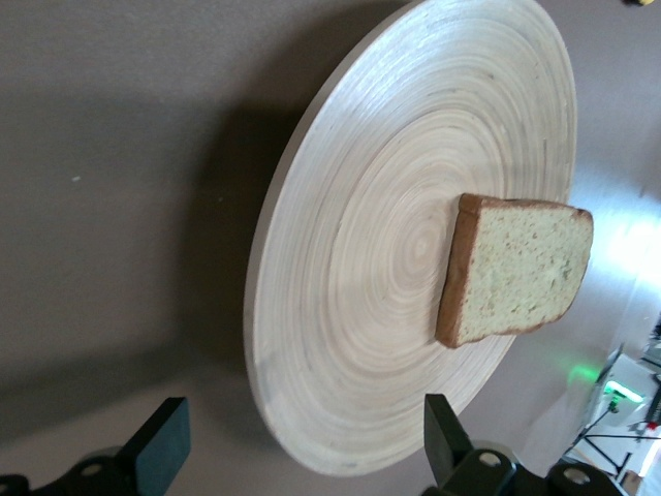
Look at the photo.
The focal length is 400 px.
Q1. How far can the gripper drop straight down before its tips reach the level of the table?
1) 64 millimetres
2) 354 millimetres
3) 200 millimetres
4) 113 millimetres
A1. 1

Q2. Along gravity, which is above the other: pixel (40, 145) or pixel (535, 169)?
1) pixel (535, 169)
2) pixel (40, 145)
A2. 1

